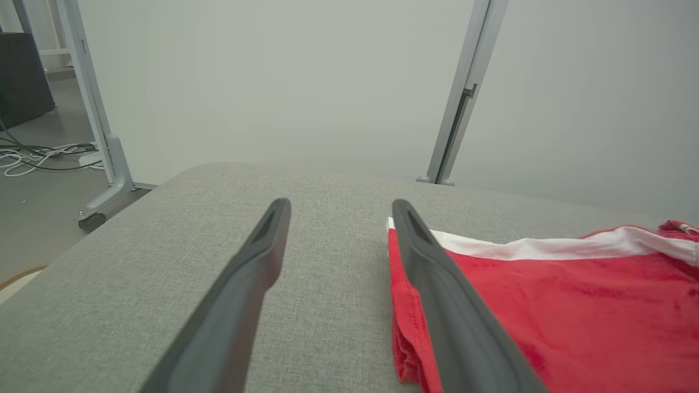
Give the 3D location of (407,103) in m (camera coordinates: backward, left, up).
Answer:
(-0.705, -0.156, 0.225)

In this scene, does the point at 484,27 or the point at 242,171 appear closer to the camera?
the point at 242,171

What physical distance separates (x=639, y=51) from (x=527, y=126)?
0.916ft

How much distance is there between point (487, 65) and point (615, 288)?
571 millimetres

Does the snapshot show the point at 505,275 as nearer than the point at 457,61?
Yes

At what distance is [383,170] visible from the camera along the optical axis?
80.9 cm

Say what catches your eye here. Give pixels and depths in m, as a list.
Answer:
- garment (574, 305): 0.223 m

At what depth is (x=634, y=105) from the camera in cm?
63.2

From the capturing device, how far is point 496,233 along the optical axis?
0.34 m

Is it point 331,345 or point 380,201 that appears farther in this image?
point 380,201

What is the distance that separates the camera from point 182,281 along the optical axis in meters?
0.24

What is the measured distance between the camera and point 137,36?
2.313ft

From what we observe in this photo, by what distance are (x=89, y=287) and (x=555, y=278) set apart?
1.366 ft

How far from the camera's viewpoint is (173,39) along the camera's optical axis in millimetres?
698

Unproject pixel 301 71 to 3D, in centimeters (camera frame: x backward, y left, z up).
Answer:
(-69.9, 12.0, 30.8)

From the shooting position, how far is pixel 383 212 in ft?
1.20

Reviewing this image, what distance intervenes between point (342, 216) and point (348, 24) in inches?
20.18

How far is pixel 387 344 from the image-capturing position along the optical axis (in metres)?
0.20
